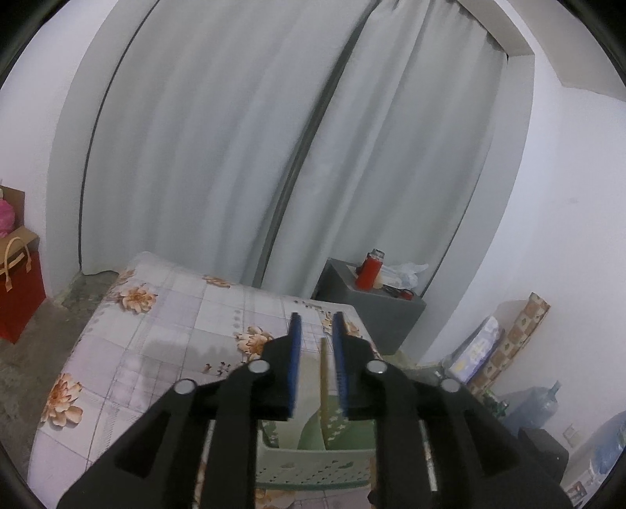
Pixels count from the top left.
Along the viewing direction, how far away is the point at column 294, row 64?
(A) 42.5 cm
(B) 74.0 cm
B
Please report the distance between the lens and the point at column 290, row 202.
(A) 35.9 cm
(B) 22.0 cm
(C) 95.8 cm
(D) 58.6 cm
C
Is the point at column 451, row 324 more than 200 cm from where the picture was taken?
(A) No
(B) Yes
A
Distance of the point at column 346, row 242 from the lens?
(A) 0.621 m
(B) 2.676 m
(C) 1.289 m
C
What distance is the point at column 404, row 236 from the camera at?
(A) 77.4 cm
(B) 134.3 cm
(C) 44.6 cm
B
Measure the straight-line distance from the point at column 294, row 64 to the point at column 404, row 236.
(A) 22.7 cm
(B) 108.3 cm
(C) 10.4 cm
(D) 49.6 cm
B
